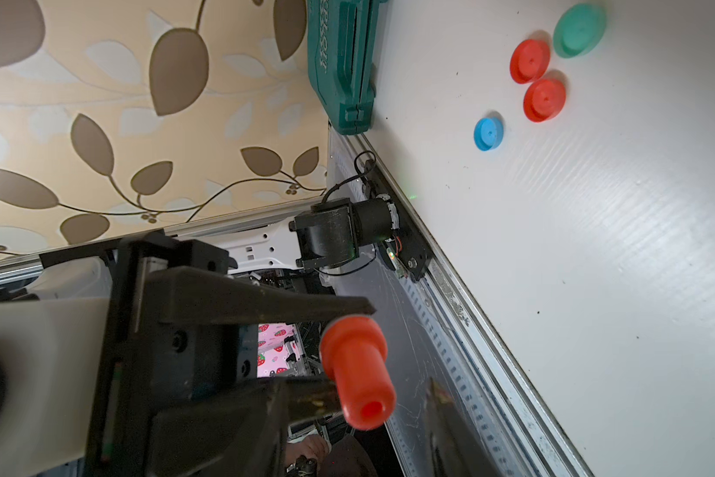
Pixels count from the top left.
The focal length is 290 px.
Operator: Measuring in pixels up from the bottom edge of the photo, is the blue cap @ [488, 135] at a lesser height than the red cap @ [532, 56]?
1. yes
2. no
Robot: 1
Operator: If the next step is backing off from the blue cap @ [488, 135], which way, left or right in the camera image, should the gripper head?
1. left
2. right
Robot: 1
